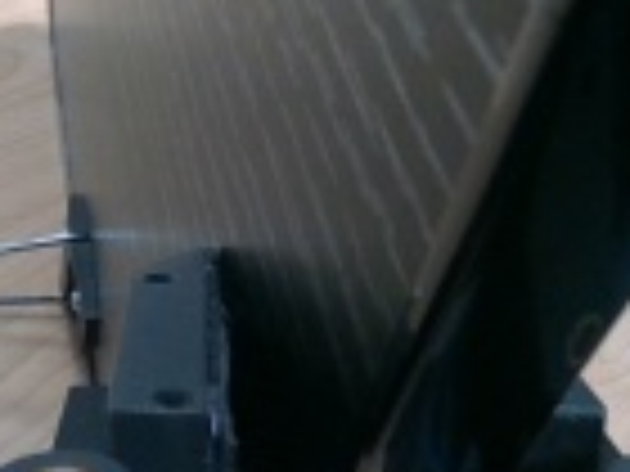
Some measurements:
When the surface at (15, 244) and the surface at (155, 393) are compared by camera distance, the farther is the surface at (15, 244).
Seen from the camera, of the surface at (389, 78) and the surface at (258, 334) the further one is the surface at (258, 334).
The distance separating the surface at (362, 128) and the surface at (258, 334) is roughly 3.0cm.
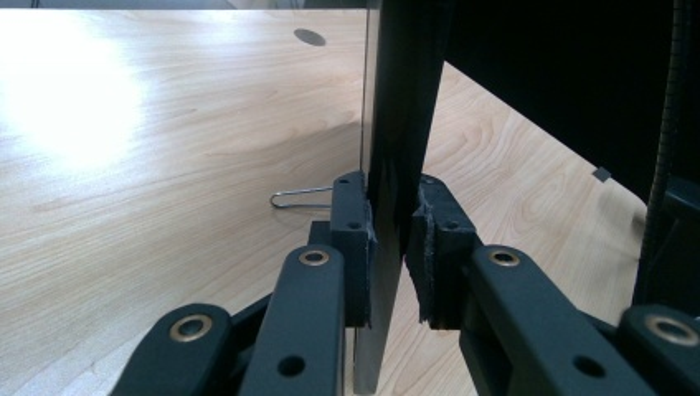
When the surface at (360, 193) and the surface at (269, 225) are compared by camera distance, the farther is the surface at (269, 225).
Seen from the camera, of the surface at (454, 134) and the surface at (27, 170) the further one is the surface at (454, 134).
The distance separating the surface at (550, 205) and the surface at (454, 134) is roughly 14.6cm.
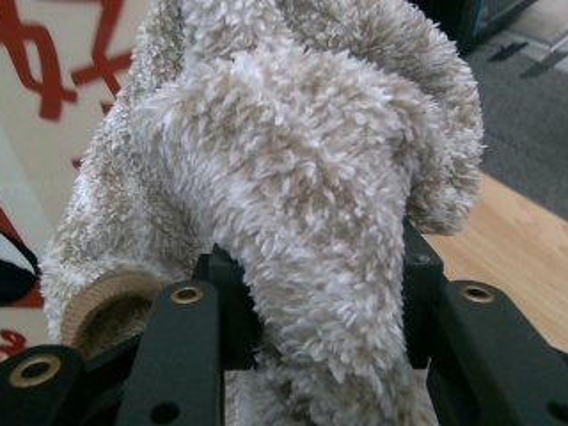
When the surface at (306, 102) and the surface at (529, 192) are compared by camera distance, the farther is the surface at (529, 192).
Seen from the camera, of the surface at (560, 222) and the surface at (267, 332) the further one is the surface at (560, 222).
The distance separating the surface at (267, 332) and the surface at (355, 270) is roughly 2.2cm.
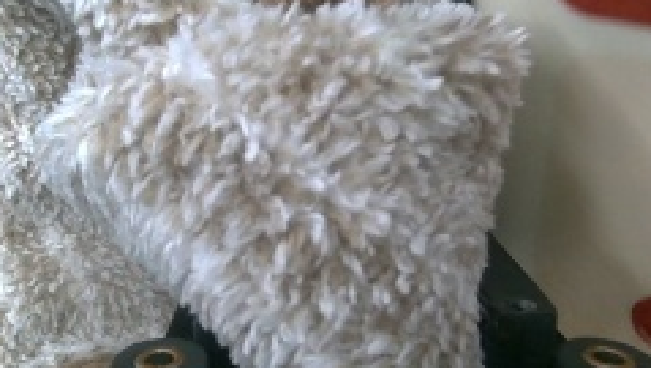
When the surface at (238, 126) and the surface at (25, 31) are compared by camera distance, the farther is the surface at (25, 31).
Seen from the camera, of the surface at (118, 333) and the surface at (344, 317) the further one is the surface at (118, 333).
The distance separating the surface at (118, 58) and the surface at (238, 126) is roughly 2.2cm.
